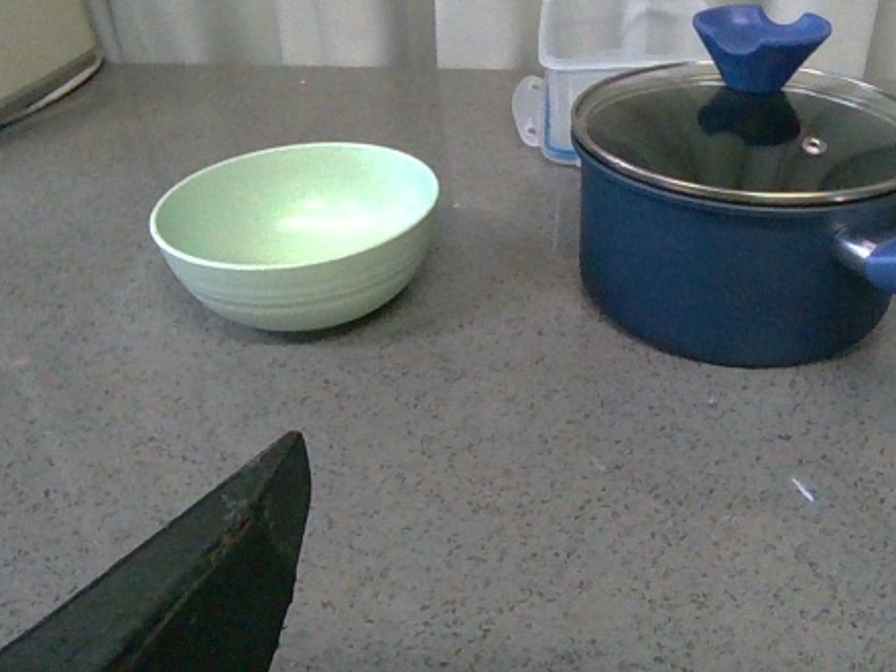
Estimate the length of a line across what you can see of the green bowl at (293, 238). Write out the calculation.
Actual size ≈ 12.3 cm
Opposite edges: (153, 236), (429, 236)
Apparent size = 429 − 153 = 276 px
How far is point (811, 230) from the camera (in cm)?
31.5
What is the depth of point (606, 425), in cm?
32.9
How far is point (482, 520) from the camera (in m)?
0.29
